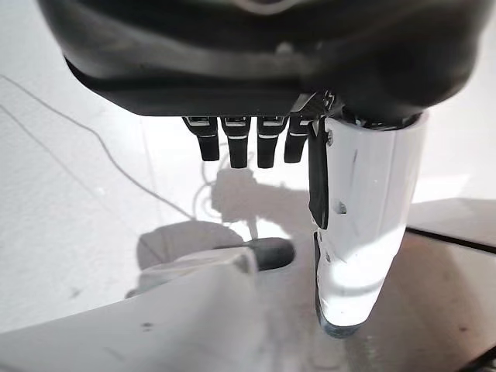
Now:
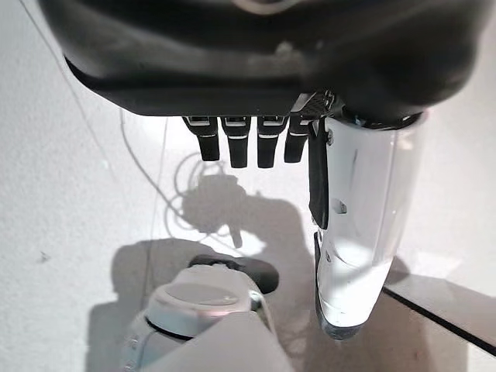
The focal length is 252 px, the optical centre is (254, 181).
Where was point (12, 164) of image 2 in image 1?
[22, 219]
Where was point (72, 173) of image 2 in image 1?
[77, 210]
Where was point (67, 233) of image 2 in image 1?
[92, 265]
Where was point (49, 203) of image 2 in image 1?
[67, 243]
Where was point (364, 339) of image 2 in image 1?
[395, 277]
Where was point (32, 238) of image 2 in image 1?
[63, 278]
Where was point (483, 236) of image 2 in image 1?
[488, 143]
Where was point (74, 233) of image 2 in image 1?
[97, 263]
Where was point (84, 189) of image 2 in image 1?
[93, 221]
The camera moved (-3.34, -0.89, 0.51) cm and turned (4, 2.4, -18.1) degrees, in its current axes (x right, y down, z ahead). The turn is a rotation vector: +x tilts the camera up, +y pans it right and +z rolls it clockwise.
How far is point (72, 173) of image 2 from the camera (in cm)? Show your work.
Same point in image 1: (77, 210)
Lens distortion: small
With the camera's turn undone = (77, 210) rotated by (-4, -2.4, 18.1) degrees = (57, 169)
Disparity in x = 57 - 72 = -15 px
Pixels from centre = 57 - 254 = -197 px
Depth = (focal length * move right - pixels from centre * move ahead) / disparity = (252 * (-3.34) - (-197) * 0.51) / (-15) = (-841.68 - (-100.47)) / (-15) = -741.21 / (-15) = 49.4 cm
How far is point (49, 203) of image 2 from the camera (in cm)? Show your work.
Same point in image 1: (67, 243)
Lens distortion: small
With the camera's turn undone = (67, 243) rotated by (-4, -2.4, 18.1) degrees = (34, 198)
Disparity in x = 34 - 49 = -15 px
Pixels from centre = 34 - 254 = -220 px
Depth = (focal length * move right - pixels from centre * move ahead) / disparity = (252 * (-3.34) - (-220) * 0.51) / (-15) = (-841.68 - (-112.2)) / (-15) = -729.48 / (-15) = 48.6 cm
